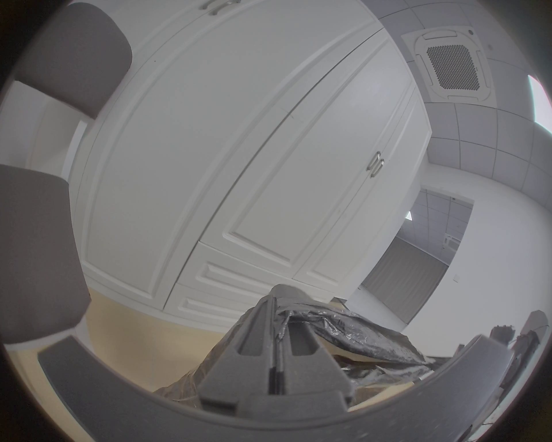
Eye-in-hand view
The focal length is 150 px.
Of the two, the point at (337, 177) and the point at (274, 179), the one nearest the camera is the point at (274, 179).
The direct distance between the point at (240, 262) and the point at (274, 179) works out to 288 mm.
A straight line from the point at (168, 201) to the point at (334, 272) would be 752 mm long.
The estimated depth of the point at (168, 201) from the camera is 332 mm.
